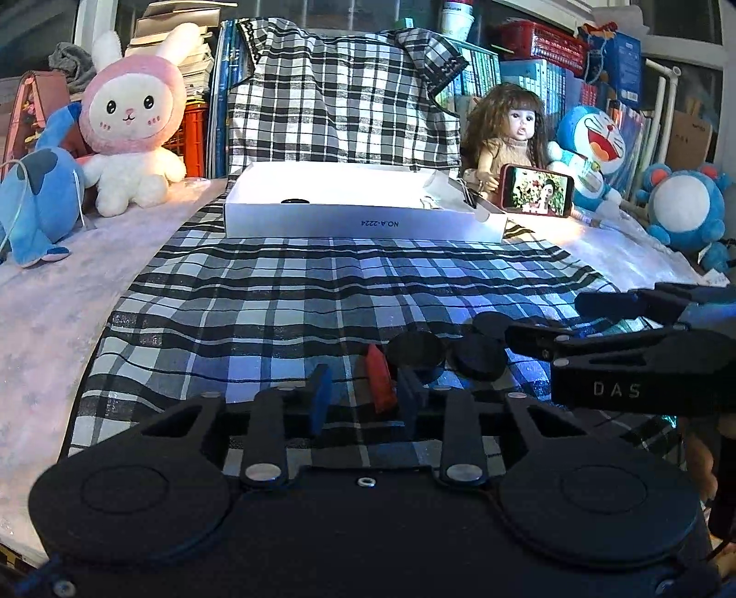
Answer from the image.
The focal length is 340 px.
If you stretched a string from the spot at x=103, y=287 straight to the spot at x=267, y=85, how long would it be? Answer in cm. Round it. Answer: 41 centimetres
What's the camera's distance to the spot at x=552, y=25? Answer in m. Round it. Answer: 0.64 metres
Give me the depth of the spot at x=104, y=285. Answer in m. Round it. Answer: 0.23 metres
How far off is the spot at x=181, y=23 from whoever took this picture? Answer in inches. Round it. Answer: 16 inches
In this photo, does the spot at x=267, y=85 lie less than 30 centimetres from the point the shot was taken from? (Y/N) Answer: N
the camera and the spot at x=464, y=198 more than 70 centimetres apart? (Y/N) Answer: N
